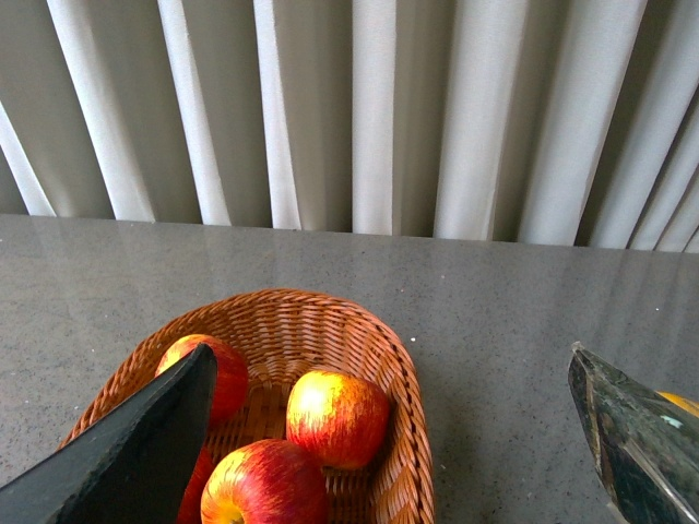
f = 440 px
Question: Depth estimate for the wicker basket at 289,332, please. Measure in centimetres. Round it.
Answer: 43 centimetres

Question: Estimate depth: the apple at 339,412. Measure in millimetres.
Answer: 291 millimetres

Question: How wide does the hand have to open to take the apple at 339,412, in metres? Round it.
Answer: 0.07 metres

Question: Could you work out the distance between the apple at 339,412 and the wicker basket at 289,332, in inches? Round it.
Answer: 6 inches

